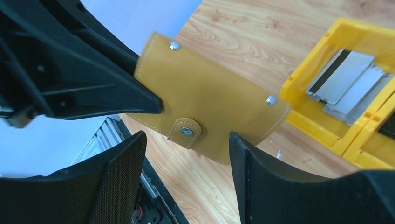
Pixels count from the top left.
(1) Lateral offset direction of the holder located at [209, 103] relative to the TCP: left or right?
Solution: right
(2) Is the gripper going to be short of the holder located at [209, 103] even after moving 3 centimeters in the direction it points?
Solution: no
